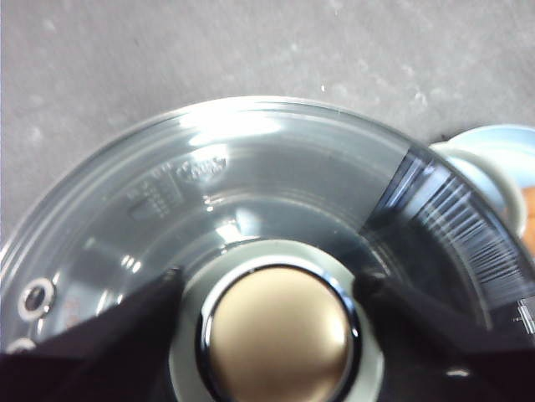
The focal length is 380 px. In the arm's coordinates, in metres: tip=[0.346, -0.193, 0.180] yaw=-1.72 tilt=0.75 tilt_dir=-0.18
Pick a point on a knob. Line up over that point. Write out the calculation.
Knob: at (277, 336)
Spot straight below the gripper: (273, 278)
Error right in the picture ≈ 0.001 m
Error up in the picture ≈ -0.019 m
Picture right, in the arm's axes = (cos(yaw), sin(yaw)) = (cos(-1.72), sin(-1.72)) = (-0.149, -0.989)
Picture up, in the arm's axes = (-sin(yaw), cos(yaw)) = (0.989, -0.149)
Move = error right × picture right + error up × picture up = 0.001 × (-0.149, -0.989) + (-0.019) × (0.989, -0.149) = (-0.019, 0.002) m
New position = tip + move = (0.346, -0.193) + (-0.019, 0.002) = (0.327, -0.191) m
Length of the move = √((-0.019)² + 0.002²) = 0.019 m
Lined up to begin with (within 0.02 m)? 0.019 < 0.02, so yes
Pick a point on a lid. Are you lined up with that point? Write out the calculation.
Lid: at (252, 193)
Spot straight below the gripper: (273, 278)
Error right in the picture ≈ -0.011 m
Error up in the picture ≈ 0.066 m
Picture right, in the arm's axes = (cos(yaw), sin(yaw)) = (cos(-1.72), sin(-1.72)) = (-0.149, -0.989)
Picture up, in the arm's axes = (-sin(yaw), cos(yaw)) = (0.989, -0.149)
Move = error right × picture right + error up × picture up = -0.011 × (-0.149, -0.989) + 0.066 × (0.989, -0.149) = (0.067, 0.001) m
New position = tip + move = (0.346, -0.193) + (0.067, 0.001) = (0.413, -0.192) m
Length of the move = √(0.067² + 0.001²) = 0.067 m
Lined up (within 0.02 m)? 0.067 ≥ 0.02, so no
